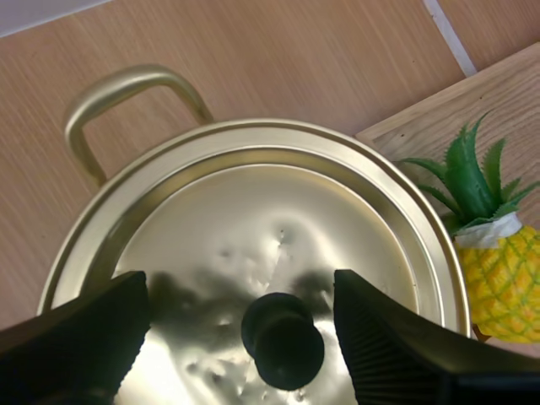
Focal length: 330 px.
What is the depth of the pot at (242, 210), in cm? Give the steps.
True span ~ 15.2 cm
Opposite edges: (69, 234), (447, 236)
Apparent span = sqrt((447 - 69)**2 + (236 - 234)**2) = 378 px
Distance from the camera = focal length * true span / apparent span = 330 * 15.2 / 378 = 13.3 cm
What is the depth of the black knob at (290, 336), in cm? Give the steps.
True span ~ 2.2 cm
Opposite edges: (252, 356), (314, 325)
Apparent span = sqrt((314 - 252)**2 + (356 - 325)**2) = 69 px
Distance from the camera = focal length * true span / apparent span = 330 * 2.2 / 69 = 10.5 cm
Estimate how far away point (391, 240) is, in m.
0.146
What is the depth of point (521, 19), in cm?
27.2
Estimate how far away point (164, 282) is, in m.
0.119
